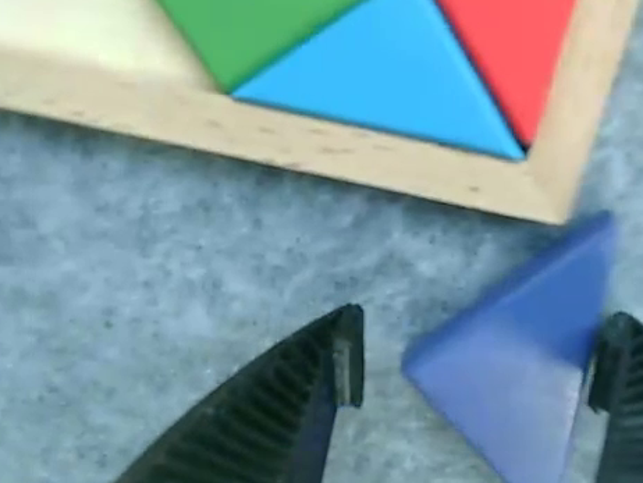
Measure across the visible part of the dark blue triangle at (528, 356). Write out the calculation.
Actual size ≈ 3.0 cm
Edges: (427, 334), (587, 370)
Size in the image = √((587 - 427)² + (370 - 334)²) = 164 px
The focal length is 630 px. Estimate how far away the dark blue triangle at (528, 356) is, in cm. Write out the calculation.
Distance from the camera = focal length × actual size / size in the image = 630 × 3.0 / 164 = 11.5 cm
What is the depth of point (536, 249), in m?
0.115
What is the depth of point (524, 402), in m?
0.116
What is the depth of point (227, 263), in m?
0.119
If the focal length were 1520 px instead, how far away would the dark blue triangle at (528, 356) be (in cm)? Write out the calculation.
Distance from the camera = focal length × actual size / size in the image = 1520 × 3.0 / 164 = 27.8 cm
